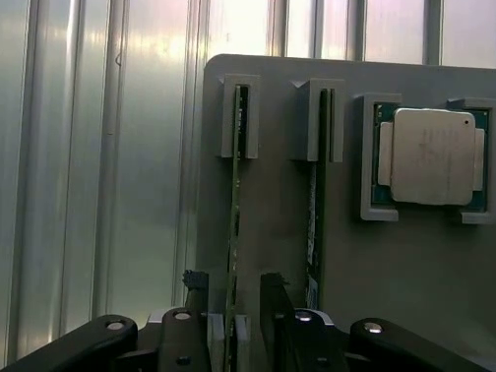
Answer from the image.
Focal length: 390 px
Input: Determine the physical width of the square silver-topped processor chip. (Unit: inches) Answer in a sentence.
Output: I'd estimate 1.5 in.
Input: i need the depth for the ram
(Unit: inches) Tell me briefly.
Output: About 6.5 in from the camera.
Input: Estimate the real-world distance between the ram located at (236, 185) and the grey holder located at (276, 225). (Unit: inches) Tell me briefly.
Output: Roughly 1.3 in in a straight line.
